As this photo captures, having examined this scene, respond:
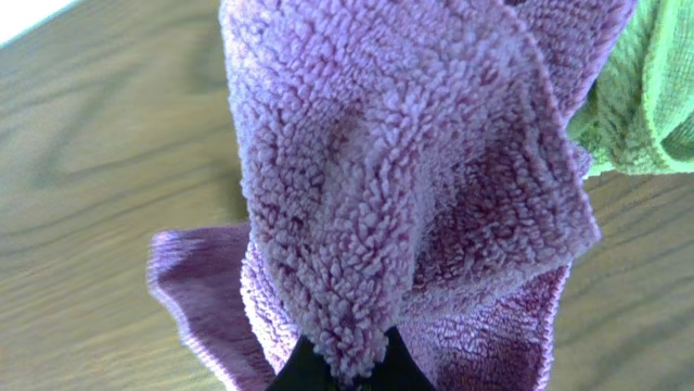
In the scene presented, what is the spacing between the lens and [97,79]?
0.244m

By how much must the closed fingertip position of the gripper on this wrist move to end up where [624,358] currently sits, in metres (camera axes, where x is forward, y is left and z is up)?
(0.077, -0.138, -0.046)

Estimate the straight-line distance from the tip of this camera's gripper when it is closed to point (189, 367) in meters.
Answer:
0.181

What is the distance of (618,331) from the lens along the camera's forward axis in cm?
17.2

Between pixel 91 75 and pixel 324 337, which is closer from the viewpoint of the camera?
pixel 324 337

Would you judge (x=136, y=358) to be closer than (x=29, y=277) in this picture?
Yes

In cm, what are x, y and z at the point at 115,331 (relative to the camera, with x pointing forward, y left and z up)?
(23.8, 15.6, -9.4)

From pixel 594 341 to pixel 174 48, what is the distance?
0.977 feet

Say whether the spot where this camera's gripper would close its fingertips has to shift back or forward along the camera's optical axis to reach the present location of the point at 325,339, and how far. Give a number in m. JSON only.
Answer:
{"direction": "back", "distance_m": 0.024}

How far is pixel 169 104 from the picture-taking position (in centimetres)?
23.1

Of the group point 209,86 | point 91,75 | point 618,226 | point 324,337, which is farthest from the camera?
point 91,75

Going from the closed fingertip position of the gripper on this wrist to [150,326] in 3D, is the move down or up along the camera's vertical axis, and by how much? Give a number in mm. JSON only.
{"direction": "down", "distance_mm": 53}

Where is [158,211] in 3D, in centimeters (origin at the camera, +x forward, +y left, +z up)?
(23.1, 12.2, -1.1)

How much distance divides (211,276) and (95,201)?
108 millimetres

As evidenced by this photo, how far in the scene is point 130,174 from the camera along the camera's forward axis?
9.32 inches

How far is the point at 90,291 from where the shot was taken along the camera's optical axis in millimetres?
243

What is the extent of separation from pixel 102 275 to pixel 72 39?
17.0 centimetres

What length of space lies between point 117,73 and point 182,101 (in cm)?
5.7

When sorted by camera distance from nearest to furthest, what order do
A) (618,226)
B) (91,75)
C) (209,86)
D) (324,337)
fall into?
(324,337) → (618,226) → (209,86) → (91,75)

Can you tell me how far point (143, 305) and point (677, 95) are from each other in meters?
0.294

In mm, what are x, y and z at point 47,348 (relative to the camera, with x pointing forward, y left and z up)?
(250, 213, -111)

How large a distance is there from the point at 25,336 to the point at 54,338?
0.026 metres

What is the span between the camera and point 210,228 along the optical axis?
0.215 metres

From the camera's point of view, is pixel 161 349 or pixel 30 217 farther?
pixel 30 217

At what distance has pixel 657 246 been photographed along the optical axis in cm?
16.9

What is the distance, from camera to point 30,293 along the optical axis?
25.4 cm

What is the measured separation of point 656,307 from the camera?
16.9cm
